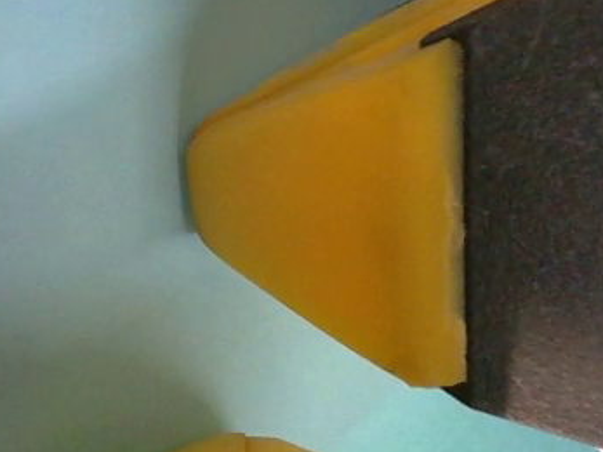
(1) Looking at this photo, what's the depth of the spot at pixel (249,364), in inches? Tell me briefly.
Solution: About 3.8 inches.
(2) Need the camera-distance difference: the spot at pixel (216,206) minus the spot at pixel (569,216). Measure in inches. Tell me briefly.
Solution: Just about 1.0 inches.
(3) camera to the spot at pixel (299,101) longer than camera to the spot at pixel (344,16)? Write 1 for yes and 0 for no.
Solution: 0
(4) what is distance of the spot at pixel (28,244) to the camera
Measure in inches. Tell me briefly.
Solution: 3.0 inches or so.
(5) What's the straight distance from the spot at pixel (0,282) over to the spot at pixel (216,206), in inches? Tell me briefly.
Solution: 1.1 inches
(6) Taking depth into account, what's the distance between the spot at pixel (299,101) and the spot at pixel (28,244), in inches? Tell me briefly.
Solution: About 1.4 inches, straight-line.
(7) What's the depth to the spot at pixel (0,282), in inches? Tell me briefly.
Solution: Close to 3.0 inches.
